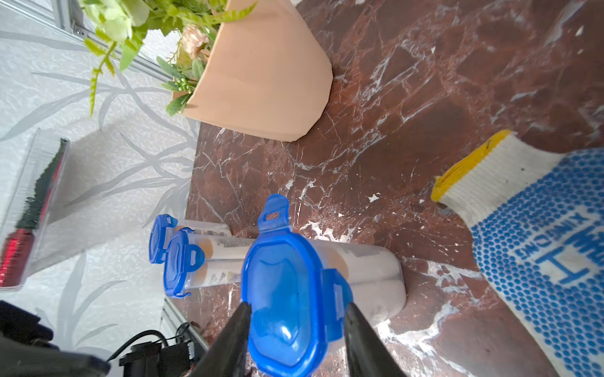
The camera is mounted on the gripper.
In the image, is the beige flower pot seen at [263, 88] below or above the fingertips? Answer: In the image, the beige flower pot seen at [263, 88] is above the fingertips.
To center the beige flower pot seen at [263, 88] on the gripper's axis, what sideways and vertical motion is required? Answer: 1.6 inches left and 3.0 inches up to line up with the beige flower pot.
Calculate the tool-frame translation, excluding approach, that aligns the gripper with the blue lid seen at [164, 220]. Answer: To center the blue lid seen at [164, 220] on the tool axis, the gripper moves 9.7 inches left and 5.5 inches down.
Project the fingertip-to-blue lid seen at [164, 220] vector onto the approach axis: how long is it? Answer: 10.6 inches.
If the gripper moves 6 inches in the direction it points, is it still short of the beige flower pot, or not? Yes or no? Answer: Yes
